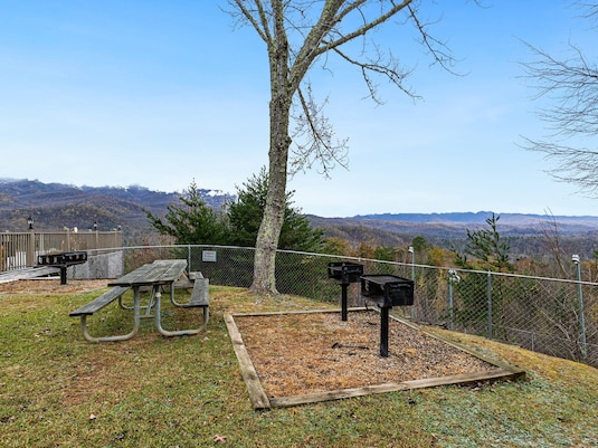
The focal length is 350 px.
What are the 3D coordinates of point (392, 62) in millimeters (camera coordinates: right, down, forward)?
(2382, -4110, 8714)

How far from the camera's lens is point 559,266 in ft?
41.8

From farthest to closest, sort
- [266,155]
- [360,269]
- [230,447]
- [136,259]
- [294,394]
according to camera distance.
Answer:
[136,259], [266,155], [360,269], [294,394], [230,447]

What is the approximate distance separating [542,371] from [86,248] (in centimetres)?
1462

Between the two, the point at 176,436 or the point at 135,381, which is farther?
the point at 135,381

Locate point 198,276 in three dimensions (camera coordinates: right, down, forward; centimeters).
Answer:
(-217, 113, 752)

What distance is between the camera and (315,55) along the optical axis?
24.8 ft

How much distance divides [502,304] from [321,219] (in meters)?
50.9

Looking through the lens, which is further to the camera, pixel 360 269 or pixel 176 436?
pixel 360 269

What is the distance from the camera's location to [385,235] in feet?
152

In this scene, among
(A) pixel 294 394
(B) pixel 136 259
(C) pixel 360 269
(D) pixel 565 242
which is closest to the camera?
(A) pixel 294 394

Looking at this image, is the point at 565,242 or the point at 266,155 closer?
the point at 266,155

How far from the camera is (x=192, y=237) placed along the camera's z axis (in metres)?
13.0

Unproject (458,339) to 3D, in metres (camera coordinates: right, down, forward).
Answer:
(2.30, 1.65, 4.97)

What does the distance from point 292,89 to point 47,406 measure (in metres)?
6.67

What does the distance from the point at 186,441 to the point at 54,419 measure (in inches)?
40.9

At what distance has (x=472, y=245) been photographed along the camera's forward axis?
53.2ft

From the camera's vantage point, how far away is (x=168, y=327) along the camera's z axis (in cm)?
495

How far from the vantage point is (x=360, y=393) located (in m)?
2.95

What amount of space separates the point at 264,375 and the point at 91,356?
196 centimetres

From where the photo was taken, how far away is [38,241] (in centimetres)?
1134

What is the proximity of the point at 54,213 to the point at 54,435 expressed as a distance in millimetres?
70966

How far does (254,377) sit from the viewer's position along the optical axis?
126 inches
